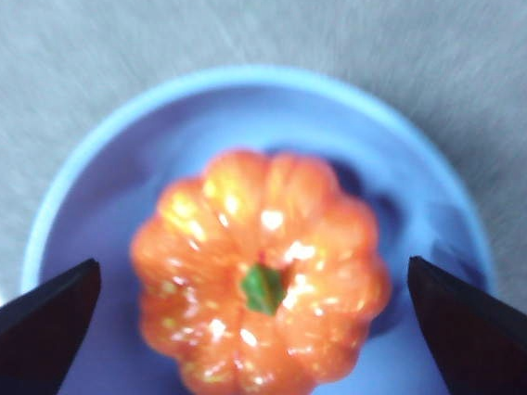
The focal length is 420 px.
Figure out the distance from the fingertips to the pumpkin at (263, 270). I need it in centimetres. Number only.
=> 0.8
